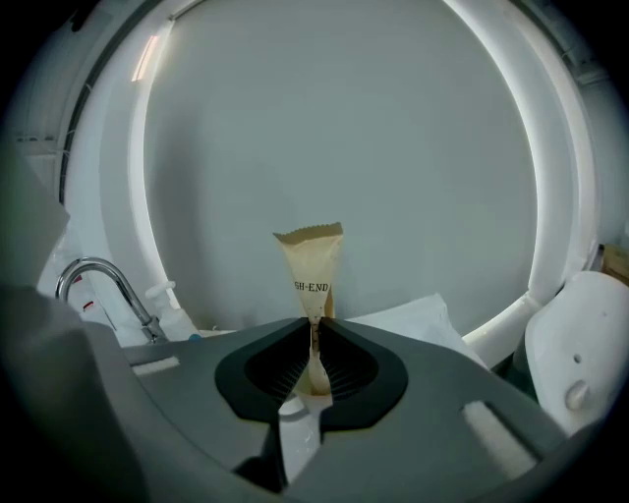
From where this photo was taken, how far away is point (362,306)? (Unit: inches) No need to be exact. Digits only.
14

i need the depth for point (185,266)
(Unit: inches) No need to be exact. Digits only.
14

Who's farther from the camera here, point (187,220) or point (330,260)?
point (187,220)

Give me the range from the camera to point (268,307). (Unit: inches) No need to be exact. Digits only.
15

How far is point (438,218) from where the picture was taken? (Unit: inches) No need to be exact. Digits only.
12

